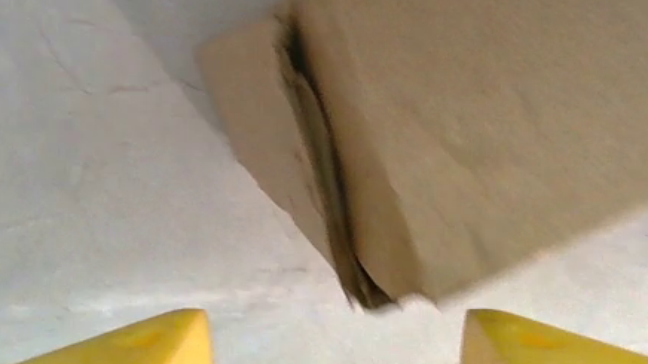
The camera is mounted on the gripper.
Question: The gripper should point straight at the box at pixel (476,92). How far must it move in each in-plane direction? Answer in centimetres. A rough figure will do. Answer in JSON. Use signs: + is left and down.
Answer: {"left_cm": -2, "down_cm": -4}

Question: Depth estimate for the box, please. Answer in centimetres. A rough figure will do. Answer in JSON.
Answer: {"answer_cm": 9}

